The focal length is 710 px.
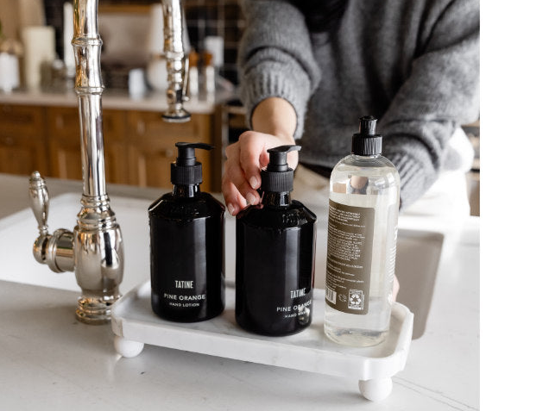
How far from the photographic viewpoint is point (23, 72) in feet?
11.5

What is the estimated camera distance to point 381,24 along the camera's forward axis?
51.9 inches

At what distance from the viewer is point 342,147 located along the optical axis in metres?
1.38

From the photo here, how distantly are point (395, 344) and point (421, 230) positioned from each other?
52cm

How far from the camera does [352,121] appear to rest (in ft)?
4.60

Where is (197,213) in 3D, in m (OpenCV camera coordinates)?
(-0.07, 0.01, 0.64)

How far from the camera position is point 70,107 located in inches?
122

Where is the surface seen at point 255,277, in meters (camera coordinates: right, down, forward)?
(-0.02, 0.06, 0.62)

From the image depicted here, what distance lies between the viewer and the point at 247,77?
1205mm

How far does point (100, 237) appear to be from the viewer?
0.74 meters

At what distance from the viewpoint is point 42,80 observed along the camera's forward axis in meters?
3.48

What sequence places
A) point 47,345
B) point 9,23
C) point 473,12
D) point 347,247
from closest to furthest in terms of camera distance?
point 347,247
point 47,345
point 473,12
point 9,23

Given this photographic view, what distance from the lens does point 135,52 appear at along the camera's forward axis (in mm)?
3520

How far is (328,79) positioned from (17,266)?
68 centimetres

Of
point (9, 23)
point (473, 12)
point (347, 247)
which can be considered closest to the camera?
point (347, 247)

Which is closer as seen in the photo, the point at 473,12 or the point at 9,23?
the point at 473,12

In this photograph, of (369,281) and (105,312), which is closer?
(369,281)

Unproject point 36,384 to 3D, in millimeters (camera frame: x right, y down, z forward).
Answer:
(-219, 165, 639)

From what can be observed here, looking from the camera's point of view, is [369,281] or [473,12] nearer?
[369,281]

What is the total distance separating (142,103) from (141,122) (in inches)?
3.6

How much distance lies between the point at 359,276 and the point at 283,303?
0.24ft

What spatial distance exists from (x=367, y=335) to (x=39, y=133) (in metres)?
2.83

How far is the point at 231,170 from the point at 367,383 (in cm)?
30
